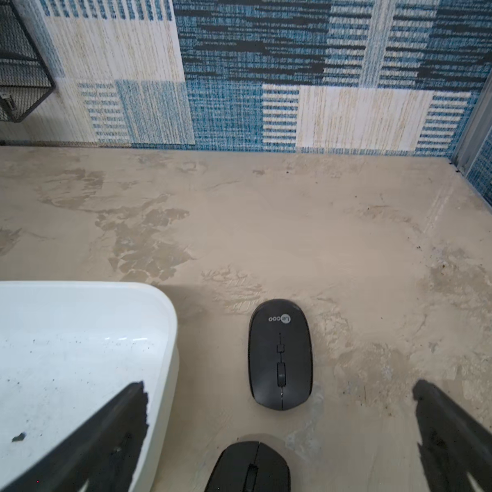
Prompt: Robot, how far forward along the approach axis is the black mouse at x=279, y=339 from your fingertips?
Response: 12.7 cm.

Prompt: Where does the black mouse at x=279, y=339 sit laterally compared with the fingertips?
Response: Left by 0.4 cm.

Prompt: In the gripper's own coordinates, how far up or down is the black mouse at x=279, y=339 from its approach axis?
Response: Down by 9.8 cm.

